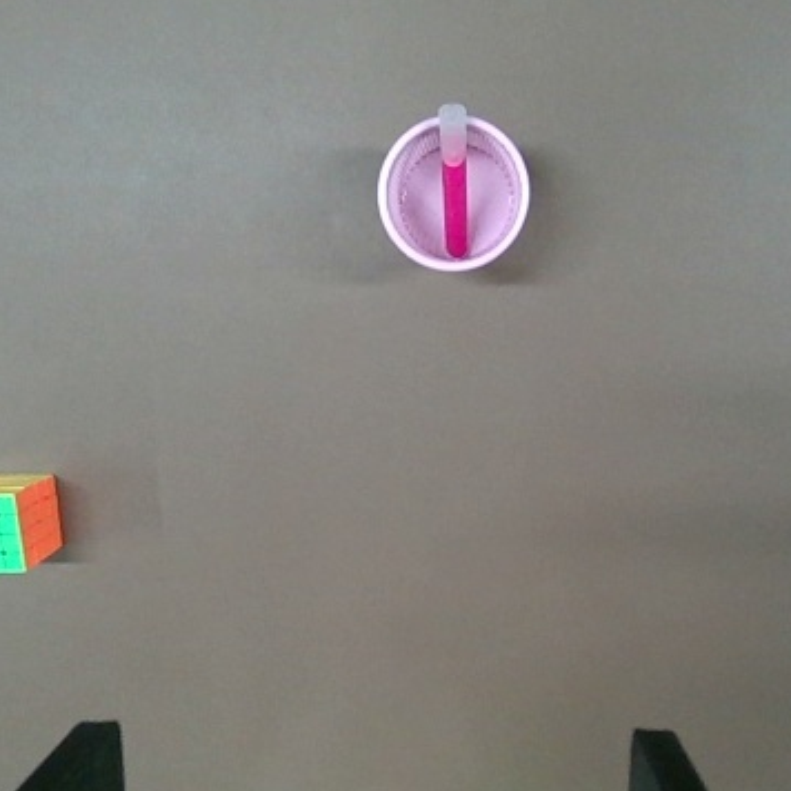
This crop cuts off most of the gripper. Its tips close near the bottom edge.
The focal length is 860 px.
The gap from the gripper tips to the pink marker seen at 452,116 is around 40.8 cm.
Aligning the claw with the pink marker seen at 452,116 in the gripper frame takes 2.1 cm right and 22.3 cm up.
